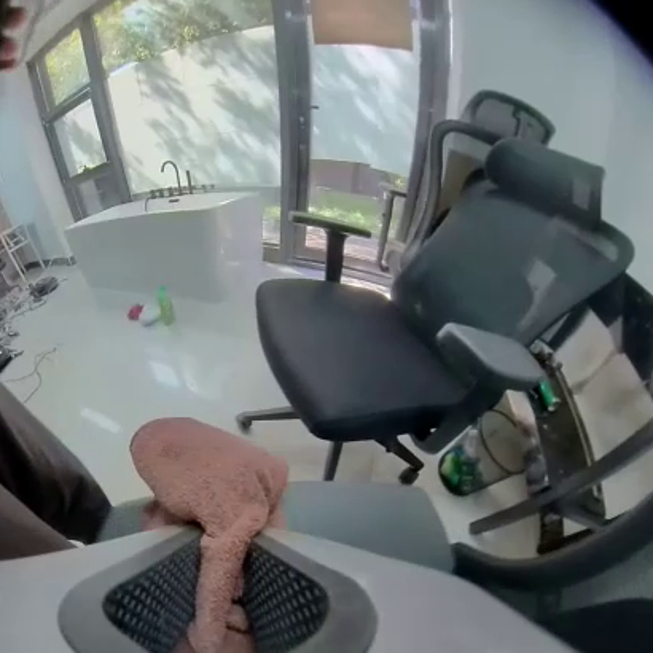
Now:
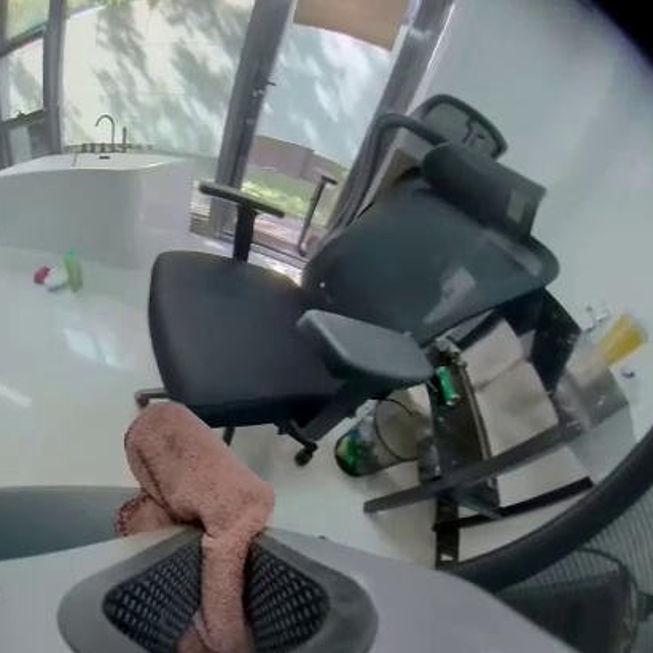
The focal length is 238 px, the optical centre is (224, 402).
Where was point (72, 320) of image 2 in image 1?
[168, 352]
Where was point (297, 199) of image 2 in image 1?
[357, 215]
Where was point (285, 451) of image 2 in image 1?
[385, 470]
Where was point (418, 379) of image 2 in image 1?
[531, 384]
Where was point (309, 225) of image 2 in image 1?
[386, 240]
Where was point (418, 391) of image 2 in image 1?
[516, 399]
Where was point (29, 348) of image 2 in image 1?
[131, 377]
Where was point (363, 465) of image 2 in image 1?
[469, 483]
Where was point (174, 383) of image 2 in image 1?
[301, 404]
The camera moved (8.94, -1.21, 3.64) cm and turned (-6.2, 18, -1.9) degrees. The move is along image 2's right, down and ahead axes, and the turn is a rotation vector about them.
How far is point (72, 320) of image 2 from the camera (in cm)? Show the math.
Same point in image 1: (168, 352)
Lens distortion: too large to triangulate
Estimated depth ≈ 101.1 cm
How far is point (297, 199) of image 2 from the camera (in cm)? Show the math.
Same point in image 1: (357, 215)
Lens distortion: too large to triangulate
Estimated depth ≈ 146.5 cm
